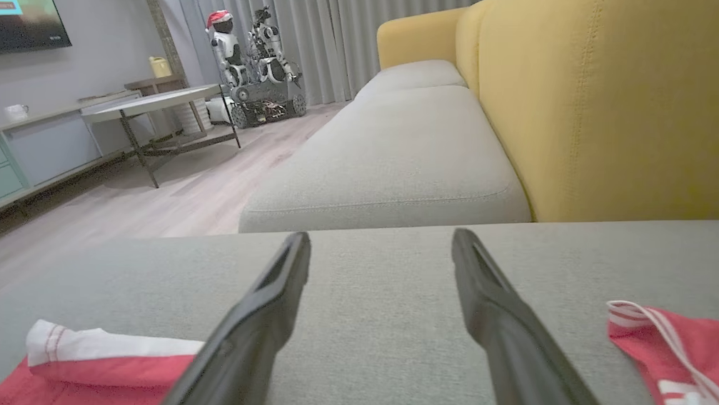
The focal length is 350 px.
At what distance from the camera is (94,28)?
2.699 meters

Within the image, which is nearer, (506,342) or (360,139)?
(506,342)

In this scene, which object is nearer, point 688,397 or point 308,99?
point 688,397

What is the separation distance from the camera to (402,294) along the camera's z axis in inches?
12.49

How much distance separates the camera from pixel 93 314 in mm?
385

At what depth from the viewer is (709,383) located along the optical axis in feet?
0.516

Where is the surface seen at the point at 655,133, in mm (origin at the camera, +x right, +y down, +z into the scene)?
(383, -89, 431)

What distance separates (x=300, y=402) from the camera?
0.238 m

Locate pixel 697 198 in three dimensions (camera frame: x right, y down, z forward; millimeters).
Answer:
(470, -7, 454)

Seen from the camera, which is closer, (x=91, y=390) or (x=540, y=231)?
(x=91, y=390)

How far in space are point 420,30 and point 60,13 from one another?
8.276ft

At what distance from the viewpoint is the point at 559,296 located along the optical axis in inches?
11.16

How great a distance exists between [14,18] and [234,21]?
1.874 metres

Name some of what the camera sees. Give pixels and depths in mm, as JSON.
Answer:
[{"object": "yellow backrest", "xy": [632, 85], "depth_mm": 416}, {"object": "grey sofa seat", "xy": [390, 171], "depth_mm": 678}, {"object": "garment", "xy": [83, 378], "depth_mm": 214}, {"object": "table", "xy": [146, 103], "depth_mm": 1982}]

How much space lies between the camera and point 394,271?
1.157 feet

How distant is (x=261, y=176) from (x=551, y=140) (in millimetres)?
1650

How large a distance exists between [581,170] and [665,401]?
375mm

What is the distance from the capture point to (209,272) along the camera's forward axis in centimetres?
42.3
